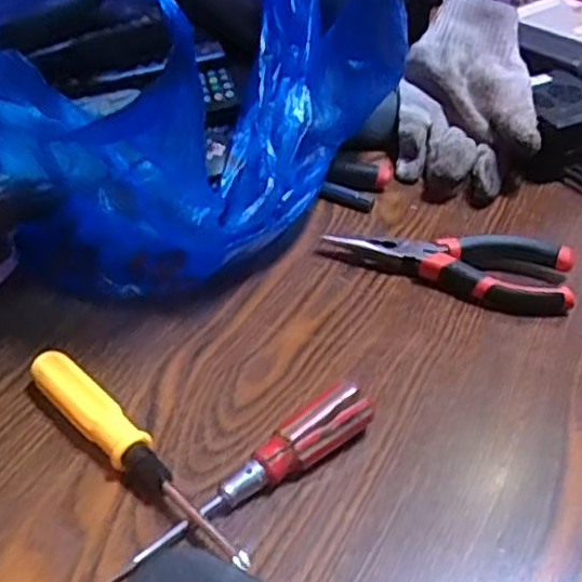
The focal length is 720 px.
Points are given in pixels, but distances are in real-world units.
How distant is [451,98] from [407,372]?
0.261 meters

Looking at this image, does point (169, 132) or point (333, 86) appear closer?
point (169, 132)

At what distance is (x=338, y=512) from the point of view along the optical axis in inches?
13.04

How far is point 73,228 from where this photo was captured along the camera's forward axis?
442 millimetres

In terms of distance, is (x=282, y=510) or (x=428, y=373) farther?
(x=428, y=373)

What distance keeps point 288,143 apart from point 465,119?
16.1 centimetres

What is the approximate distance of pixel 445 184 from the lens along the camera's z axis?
0.511 meters

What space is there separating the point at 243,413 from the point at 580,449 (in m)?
0.175

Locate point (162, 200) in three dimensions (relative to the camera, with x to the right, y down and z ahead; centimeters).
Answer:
(-7.0, -5.0, 41.3)

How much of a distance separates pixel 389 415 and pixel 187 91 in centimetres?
18.8

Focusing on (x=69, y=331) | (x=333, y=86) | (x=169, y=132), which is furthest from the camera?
(x=333, y=86)

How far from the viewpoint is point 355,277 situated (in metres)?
0.459

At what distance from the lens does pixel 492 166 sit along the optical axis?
0.521 m

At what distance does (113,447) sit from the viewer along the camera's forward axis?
342 millimetres

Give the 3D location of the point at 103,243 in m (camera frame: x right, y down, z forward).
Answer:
(-0.108, -0.027, 0.435)

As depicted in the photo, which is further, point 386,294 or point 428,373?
point 386,294

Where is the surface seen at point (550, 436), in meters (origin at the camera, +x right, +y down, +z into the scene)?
(0.136, 0.076, 0.362)

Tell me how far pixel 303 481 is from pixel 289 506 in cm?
1.5

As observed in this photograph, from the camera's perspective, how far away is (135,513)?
1.088 ft

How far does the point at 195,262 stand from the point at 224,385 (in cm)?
7.9

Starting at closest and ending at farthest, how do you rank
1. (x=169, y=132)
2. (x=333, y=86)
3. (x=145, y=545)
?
(x=145, y=545) → (x=169, y=132) → (x=333, y=86)

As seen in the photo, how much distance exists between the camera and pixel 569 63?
589 millimetres

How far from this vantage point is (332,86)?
50.7 centimetres
